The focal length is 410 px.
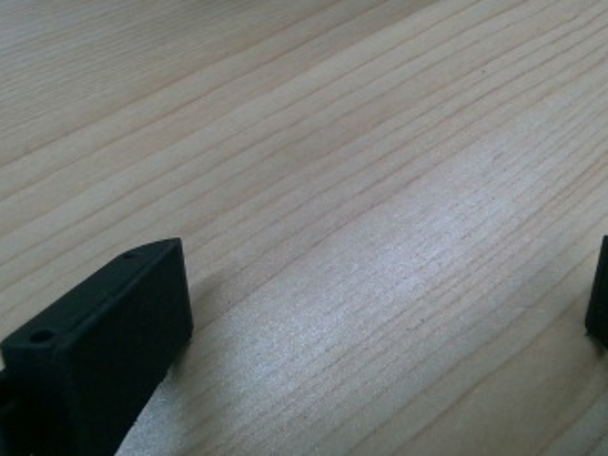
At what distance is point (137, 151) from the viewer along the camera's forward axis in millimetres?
173

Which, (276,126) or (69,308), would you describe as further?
(276,126)

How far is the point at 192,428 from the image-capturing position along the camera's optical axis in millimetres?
112

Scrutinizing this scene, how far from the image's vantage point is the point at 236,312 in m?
0.138

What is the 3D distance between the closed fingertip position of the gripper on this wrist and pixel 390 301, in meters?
0.030

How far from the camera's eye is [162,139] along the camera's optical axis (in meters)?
0.175

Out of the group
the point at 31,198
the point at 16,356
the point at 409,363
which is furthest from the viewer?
the point at 31,198

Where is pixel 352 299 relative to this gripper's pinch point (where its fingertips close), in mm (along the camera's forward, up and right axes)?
(25, -16, -4)

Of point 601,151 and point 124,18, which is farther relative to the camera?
point 124,18

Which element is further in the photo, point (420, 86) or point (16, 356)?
point (420, 86)

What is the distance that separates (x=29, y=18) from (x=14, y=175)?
0.320 ft

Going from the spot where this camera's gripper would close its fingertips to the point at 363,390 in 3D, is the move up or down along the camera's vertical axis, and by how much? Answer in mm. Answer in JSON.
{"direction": "down", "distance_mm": 42}

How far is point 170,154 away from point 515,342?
145 mm

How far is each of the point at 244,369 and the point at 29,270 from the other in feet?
0.279

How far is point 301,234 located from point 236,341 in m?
0.042

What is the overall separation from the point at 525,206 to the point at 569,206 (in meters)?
0.017

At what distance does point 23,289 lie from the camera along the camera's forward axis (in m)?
0.149

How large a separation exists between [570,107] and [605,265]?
0.353 ft

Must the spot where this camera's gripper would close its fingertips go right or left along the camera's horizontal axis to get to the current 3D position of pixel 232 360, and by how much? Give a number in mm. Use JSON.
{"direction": "left", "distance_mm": 43}

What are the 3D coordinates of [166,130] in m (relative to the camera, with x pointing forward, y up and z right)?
(0.177, 0.041, -0.056)

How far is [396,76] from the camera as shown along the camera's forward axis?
181 mm

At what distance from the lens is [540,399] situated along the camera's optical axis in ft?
0.383

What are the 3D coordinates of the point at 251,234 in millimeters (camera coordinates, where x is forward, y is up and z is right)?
(151, -2, -18)

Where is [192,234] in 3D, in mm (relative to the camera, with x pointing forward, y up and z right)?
(153, -2, -40)

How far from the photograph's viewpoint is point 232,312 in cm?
13.9

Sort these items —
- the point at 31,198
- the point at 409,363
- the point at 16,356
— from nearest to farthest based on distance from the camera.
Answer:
the point at 16,356 → the point at 409,363 → the point at 31,198

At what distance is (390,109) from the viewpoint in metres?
0.172
